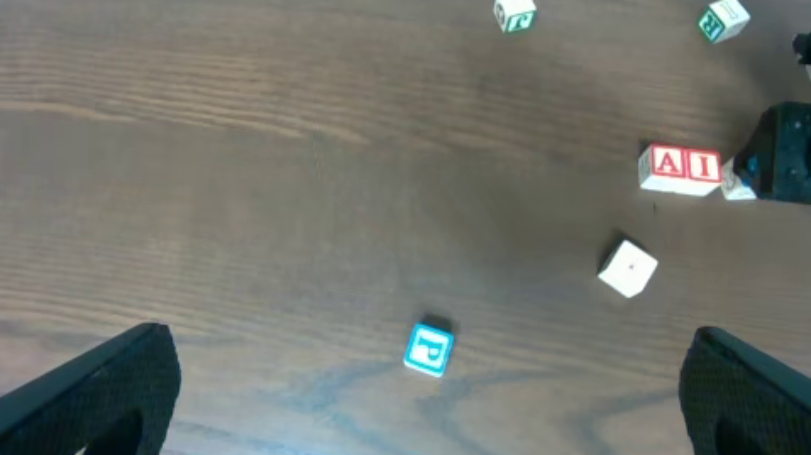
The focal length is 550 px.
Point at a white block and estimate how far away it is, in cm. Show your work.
Position in the image: (628, 268)
Edges: (616, 287), (642, 250)
Apparent span = sqrt((642 - 616)^2 + (287 - 250)^2) = 45 px
Physical span ≈ 3.6 cm
Depth = focal length * physical span / apparent span = 550 * 3.6 / 45 = 44.0 cm
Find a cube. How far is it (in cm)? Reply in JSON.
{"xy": [727, 17], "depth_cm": 53.1}
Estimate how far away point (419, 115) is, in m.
0.517
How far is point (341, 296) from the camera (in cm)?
44.7
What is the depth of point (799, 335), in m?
0.438
